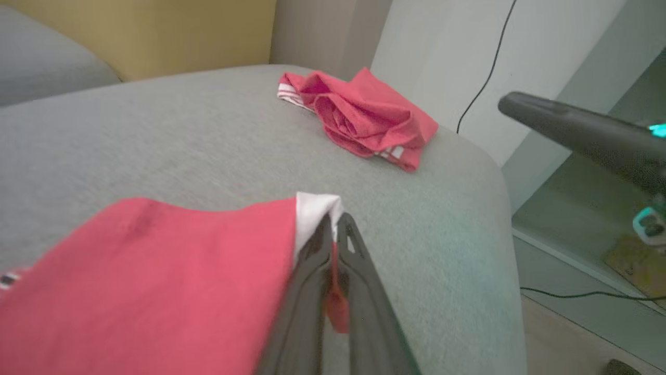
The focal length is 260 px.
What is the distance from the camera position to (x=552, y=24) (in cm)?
59.3

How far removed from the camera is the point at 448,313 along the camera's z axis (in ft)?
0.554

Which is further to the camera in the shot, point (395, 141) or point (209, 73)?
point (209, 73)

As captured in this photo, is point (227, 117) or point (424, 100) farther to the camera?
point (424, 100)

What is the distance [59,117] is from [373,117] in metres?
0.273

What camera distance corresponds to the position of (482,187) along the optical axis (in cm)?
32.2

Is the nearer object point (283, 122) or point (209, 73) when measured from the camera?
point (283, 122)

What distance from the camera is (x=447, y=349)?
15.1cm

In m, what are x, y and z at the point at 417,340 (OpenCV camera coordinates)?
(0.049, 0.082, 0.146)

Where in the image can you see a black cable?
[490, 74]

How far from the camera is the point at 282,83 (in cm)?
32.9

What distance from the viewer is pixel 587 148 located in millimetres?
119

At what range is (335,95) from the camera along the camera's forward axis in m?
0.255

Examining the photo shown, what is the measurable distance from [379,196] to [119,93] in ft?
0.908

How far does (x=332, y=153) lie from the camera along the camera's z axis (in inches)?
10.18

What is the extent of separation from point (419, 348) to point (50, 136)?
0.937 feet

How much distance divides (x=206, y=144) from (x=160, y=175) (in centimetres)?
5.1

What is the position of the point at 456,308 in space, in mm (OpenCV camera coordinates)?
(87, 77, 175)
